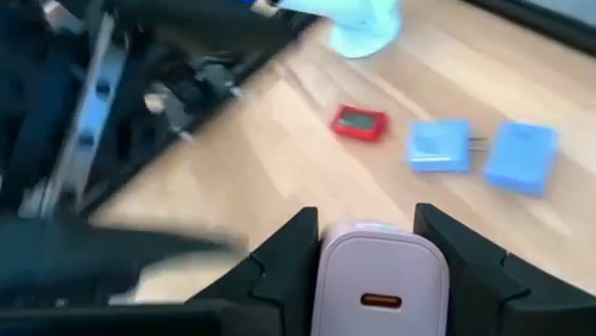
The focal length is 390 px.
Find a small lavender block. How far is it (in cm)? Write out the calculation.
Pixel: (380, 291)
Endpoints: (315, 296), (448, 307)
Apparent span = √((448 − 315)² + (307 − 296)²) = 133 px
Physical span ≈ 2.7 cm
Distance = focal length × physical span / apparent span = 390 × 2.7 / 133 = 7.9 cm
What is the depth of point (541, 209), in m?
0.329
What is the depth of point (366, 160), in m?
0.437
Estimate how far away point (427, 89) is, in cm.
45.1
